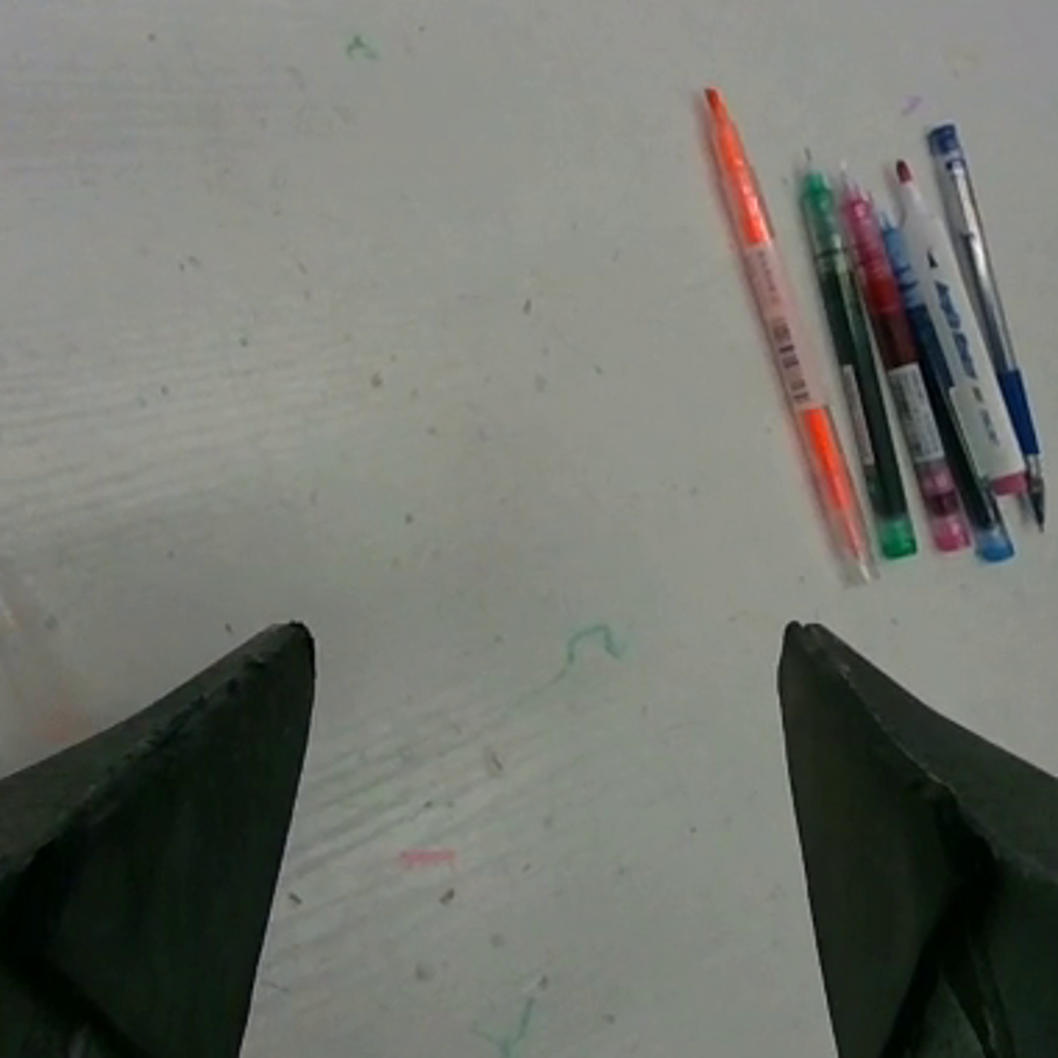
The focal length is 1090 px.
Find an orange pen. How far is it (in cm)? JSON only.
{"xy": [831, 474], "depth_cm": 30.5}
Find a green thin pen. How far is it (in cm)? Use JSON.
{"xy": [842, 302], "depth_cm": 31.8}
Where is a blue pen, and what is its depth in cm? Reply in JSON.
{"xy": [948, 154], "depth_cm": 36.2}
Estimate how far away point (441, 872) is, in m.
0.229
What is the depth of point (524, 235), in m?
0.264
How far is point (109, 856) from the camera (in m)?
0.083
